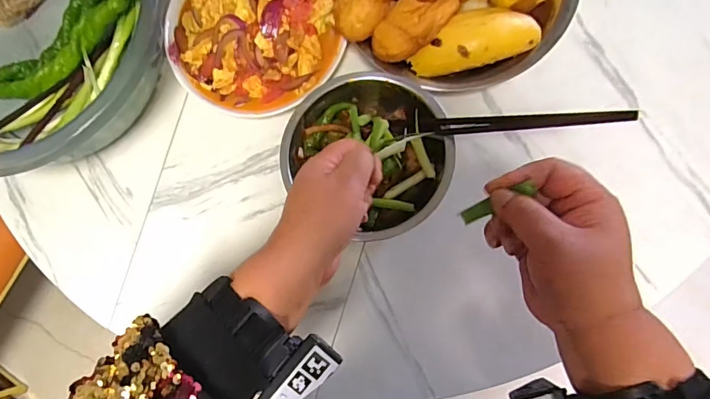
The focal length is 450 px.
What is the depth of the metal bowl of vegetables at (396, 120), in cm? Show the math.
Endpoints: (279, 157), (455, 157)
Real size ≈ 18.2 cm
Apparent size = 455 - 279 = 176 px
Distance = focal length · real size / apparent size = 450 · 18.2 / 176 = 46.5 cm
